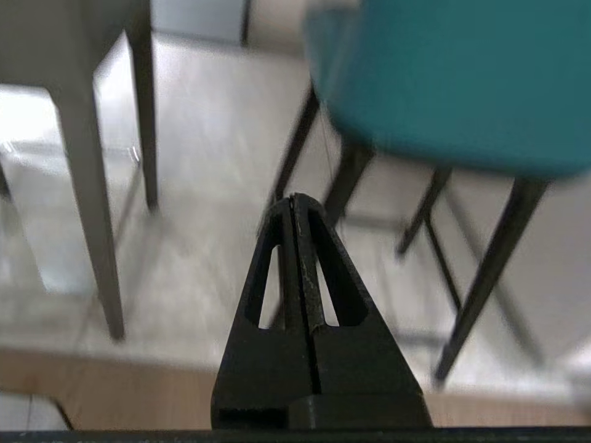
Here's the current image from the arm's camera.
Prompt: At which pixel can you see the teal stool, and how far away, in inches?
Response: x=468, y=80, 15.8 inches

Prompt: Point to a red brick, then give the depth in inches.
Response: I can't answer that: there isn't a red brick in the photo.

